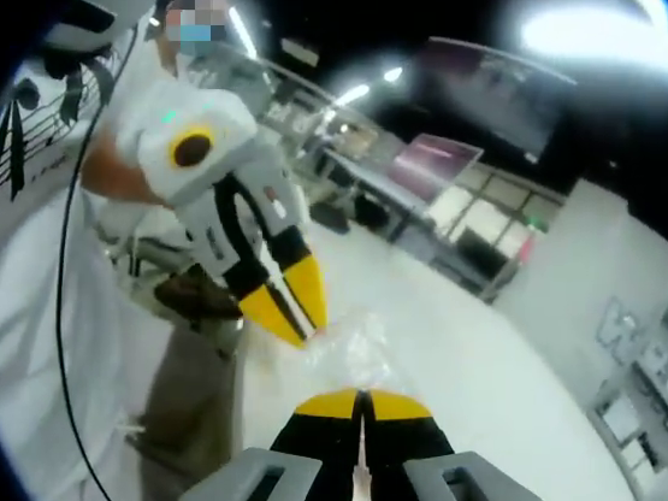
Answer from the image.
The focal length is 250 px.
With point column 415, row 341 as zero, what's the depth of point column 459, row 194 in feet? Point column 459, row 194 is 13.0 ft farther back.
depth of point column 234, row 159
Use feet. About 0.5 ft from the camera.
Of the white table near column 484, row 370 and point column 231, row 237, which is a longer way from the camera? That's the white table near column 484, row 370.
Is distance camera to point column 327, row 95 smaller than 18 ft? Yep.
